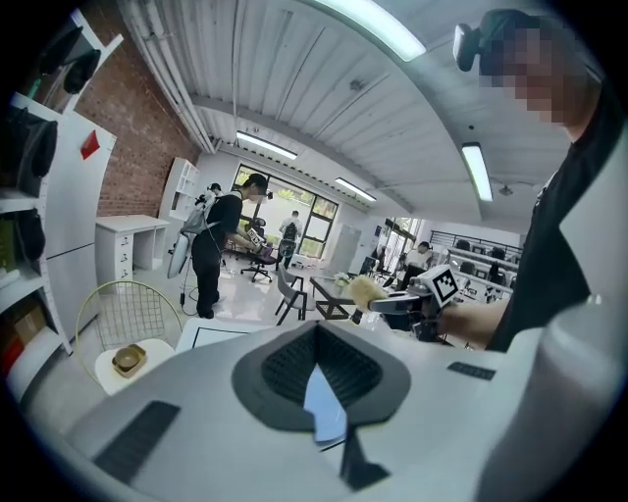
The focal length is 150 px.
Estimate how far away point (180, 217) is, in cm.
230.1
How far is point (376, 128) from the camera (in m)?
1.645
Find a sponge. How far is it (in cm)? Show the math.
Position in the image: (363, 290)
Edge pixels: (353, 300), (375, 284)
Span in pixels = √((375 − 353)² + (300 − 284)²) = 27 px
Actual span ≈ 5.7 cm
Depth = focal length × actual span ÷ span in pixels = 150 × 5.7 ÷ 27 = 31.7 cm
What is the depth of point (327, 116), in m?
1.688
